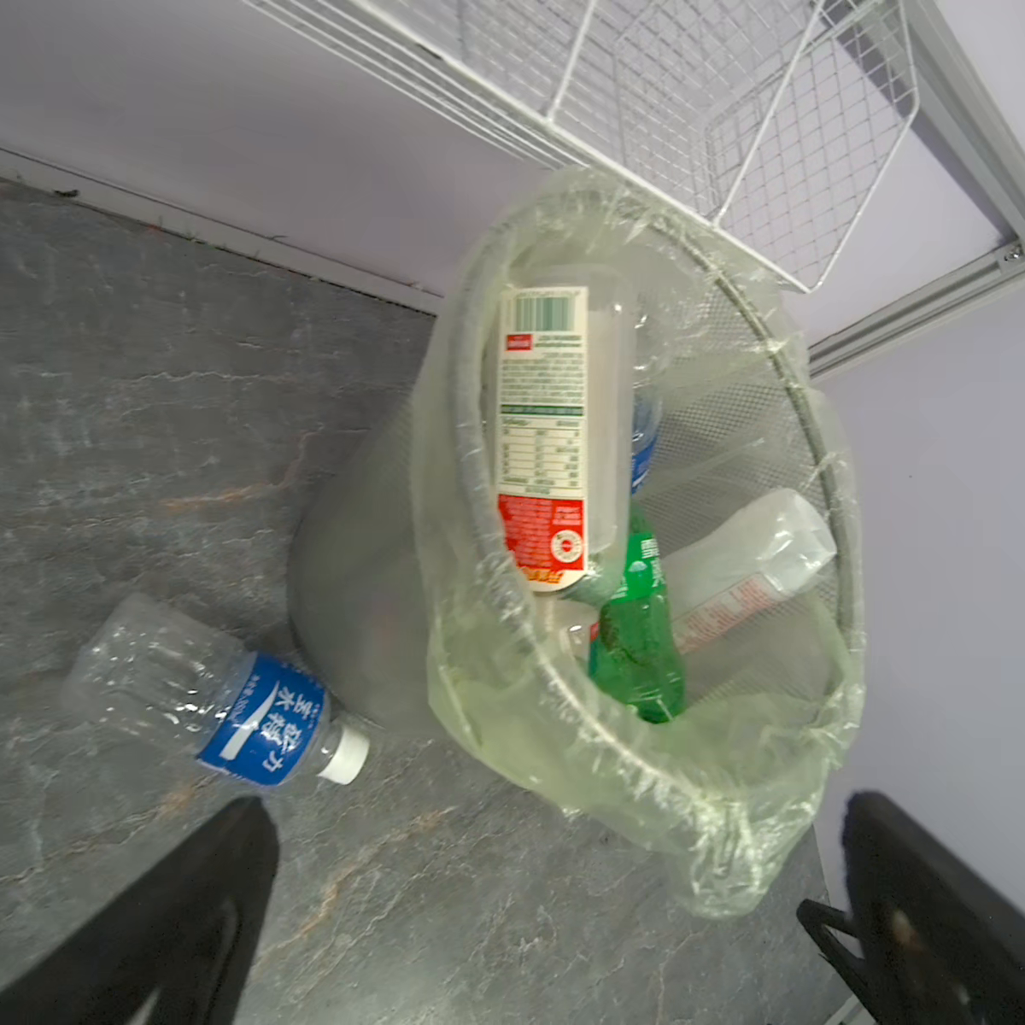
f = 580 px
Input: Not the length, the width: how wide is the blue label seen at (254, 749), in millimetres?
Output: Approx. 47mm.
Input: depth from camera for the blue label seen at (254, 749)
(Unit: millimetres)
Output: Approx. 319mm.
